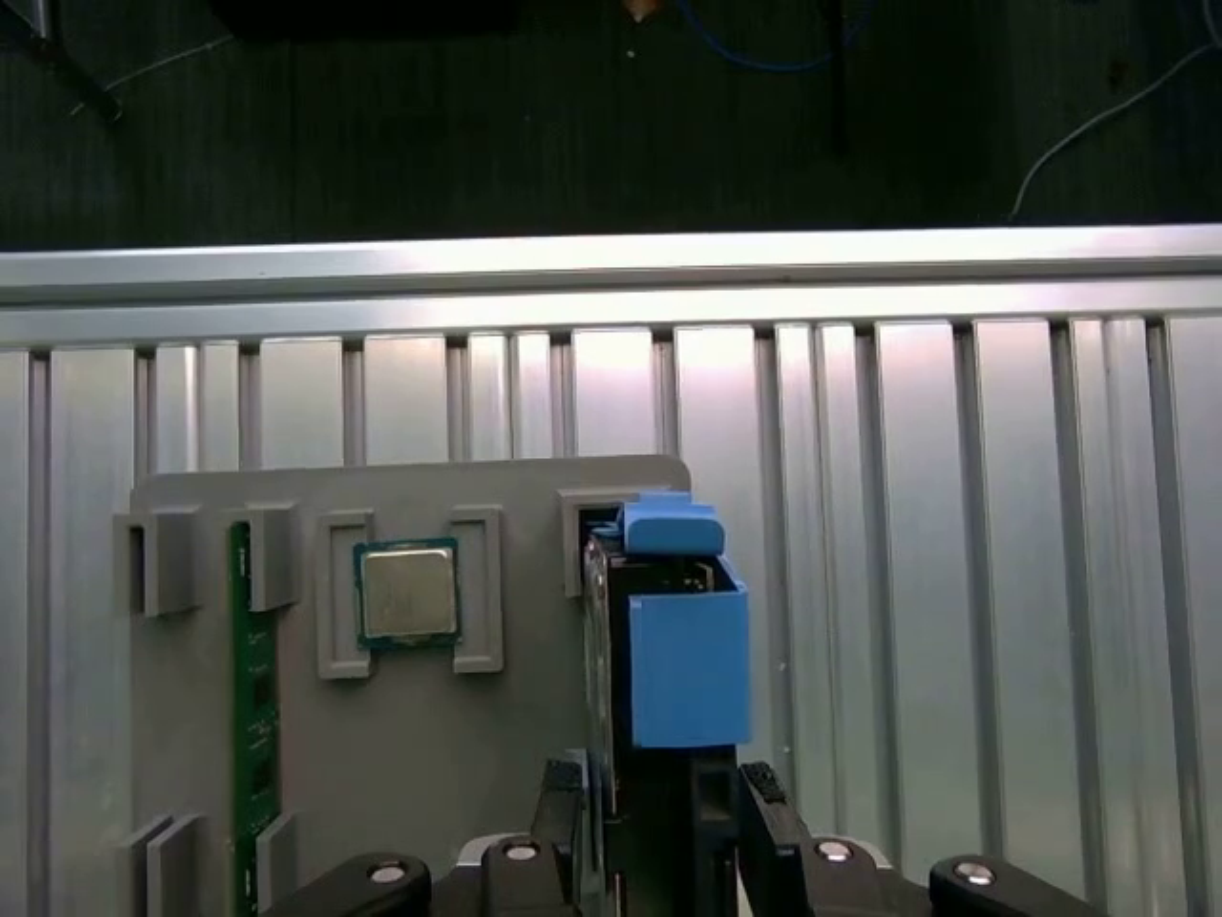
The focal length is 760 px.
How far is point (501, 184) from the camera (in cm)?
107.9
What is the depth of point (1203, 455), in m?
0.297
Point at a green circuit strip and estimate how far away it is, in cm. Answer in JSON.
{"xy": [256, 715], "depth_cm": 25.7}
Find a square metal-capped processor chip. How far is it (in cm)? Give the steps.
Pixel: (405, 577)
Edges: (404, 540), (409, 643)
Span in pixels = √((409 - 404)² + (643 - 540)²) = 103 px
Physical span ≈ 3.6 cm
Distance from the camera = focal length · physical span / span in pixels = 760 · 3.6 / 103 = 26.6 cm
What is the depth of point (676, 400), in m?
0.292
